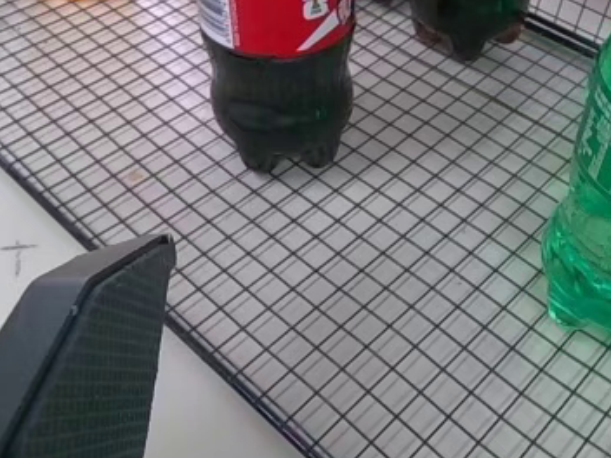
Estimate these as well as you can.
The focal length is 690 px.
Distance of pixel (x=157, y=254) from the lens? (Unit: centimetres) 9.6 centimetres
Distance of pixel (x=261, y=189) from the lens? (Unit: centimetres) 30.2 centimetres
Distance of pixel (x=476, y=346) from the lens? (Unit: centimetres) 25.0 centimetres
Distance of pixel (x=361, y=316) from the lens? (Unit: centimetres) 25.9 centimetres
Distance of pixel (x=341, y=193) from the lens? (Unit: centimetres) 30.1 centimetres
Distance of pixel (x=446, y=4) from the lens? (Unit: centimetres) 33.0 centimetres
